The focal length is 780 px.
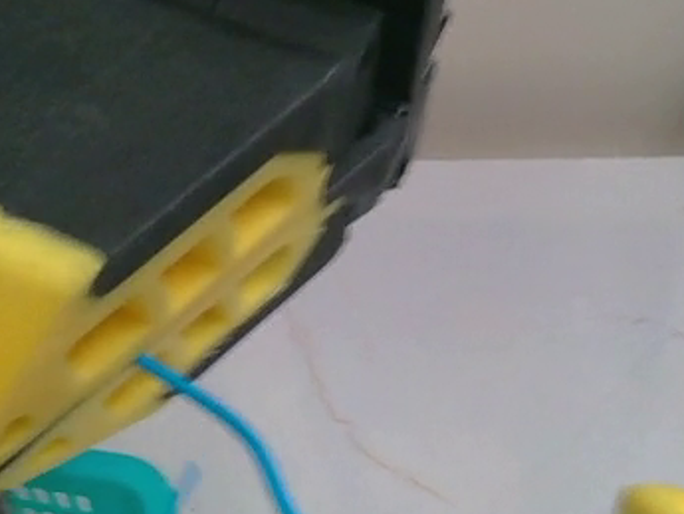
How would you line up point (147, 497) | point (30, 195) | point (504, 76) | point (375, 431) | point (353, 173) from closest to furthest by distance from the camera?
point (30, 195)
point (353, 173)
point (147, 497)
point (375, 431)
point (504, 76)

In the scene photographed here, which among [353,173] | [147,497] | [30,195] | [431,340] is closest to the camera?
[30,195]

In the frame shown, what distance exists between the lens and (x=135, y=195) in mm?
78

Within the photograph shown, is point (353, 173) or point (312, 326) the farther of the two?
point (312, 326)

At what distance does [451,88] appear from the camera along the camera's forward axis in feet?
2.25

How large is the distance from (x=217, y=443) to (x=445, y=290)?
0.18m

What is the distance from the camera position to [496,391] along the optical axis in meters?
0.46

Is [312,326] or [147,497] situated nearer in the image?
[147,497]

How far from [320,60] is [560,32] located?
59.8 centimetres

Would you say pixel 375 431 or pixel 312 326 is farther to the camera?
pixel 312 326

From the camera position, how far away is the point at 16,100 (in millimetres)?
81

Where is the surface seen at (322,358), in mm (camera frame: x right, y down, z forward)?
(-13, 64, 498)

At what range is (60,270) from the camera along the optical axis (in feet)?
0.24

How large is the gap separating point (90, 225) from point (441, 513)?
0.36m

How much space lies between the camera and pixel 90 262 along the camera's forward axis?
75 millimetres

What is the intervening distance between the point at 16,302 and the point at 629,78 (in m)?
0.65

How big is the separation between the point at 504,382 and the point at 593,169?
227mm

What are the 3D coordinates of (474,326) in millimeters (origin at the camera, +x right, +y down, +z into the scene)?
(84, 44, 502)

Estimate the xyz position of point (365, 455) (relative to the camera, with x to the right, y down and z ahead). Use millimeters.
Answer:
(13, 110, 437)

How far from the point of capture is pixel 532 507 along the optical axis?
40.0cm

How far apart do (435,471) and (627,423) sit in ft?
0.35

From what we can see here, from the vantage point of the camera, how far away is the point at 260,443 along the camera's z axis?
45.0cm

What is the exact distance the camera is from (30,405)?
8.4 cm
